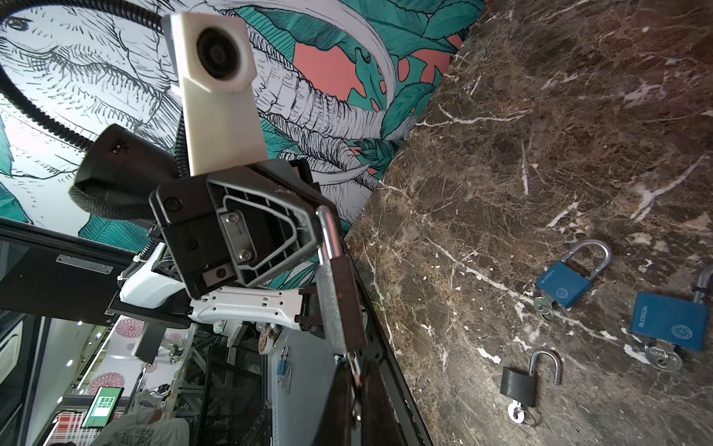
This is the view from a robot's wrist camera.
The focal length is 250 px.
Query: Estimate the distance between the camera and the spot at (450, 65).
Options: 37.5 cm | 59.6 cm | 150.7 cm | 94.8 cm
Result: 59.6 cm
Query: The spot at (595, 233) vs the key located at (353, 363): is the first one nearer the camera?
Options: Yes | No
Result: No
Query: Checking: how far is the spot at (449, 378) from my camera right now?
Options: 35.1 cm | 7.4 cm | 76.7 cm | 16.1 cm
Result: 35.1 cm
